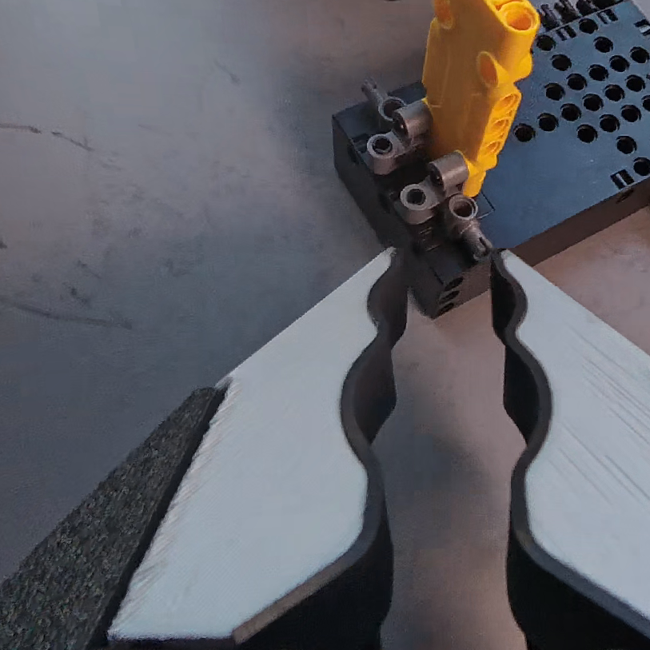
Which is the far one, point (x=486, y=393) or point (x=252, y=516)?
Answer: Point (x=486, y=393)
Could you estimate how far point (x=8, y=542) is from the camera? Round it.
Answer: ~6 in
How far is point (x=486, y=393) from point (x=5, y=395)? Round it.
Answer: ~5 in
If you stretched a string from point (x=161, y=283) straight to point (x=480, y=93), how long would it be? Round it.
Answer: ~4 in
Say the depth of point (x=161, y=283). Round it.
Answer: ~7 in
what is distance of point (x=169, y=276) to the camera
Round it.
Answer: ~7 in
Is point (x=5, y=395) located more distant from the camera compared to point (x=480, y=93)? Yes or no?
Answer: Yes
